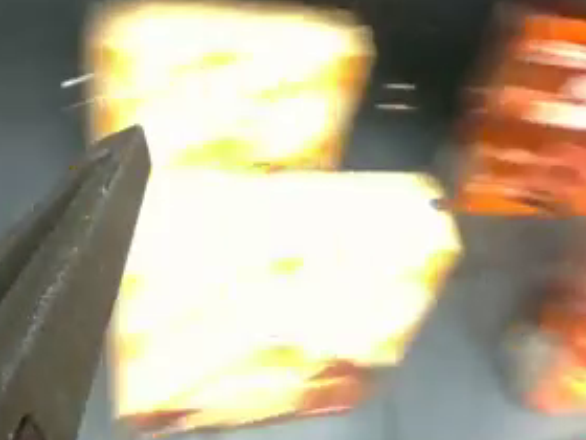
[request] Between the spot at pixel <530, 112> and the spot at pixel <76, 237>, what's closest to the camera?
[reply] the spot at pixel <76, 237>
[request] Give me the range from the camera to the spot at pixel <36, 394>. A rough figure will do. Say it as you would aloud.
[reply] eight centimetres
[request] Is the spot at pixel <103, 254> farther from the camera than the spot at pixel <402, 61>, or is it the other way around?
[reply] the spot at pixel <402, 61>
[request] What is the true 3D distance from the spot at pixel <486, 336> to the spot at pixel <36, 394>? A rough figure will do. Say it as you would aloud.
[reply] forty-two centimetres
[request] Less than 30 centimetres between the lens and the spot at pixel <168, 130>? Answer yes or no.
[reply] no
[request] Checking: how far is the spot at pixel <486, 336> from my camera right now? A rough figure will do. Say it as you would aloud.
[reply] forty-six centimetres
